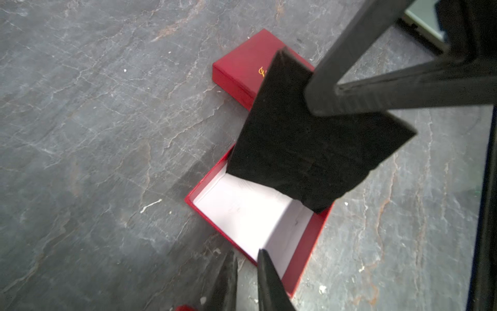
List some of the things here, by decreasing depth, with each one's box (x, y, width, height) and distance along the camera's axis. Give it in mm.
- red box lid: [213, 29, 101, 81], 165 mm
- open red box: [185, 30, 147, 267], 137 mm

